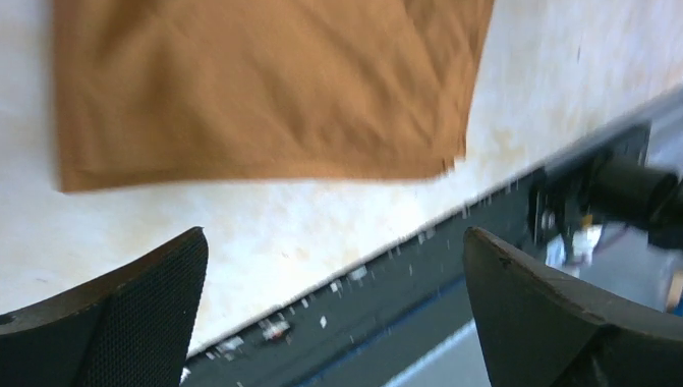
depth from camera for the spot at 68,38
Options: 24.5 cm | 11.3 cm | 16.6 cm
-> 16.6 cm
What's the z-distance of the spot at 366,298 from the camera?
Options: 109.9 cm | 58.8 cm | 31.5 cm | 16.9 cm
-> 31.5 cm
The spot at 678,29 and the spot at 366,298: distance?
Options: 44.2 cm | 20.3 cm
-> 44.2 cm
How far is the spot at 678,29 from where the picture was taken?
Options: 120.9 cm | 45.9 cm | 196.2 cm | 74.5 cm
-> 45.9 cm
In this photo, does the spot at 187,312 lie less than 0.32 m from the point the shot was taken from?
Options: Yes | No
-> Yes
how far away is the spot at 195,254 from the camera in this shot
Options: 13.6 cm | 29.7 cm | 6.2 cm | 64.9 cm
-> 13.6 cm
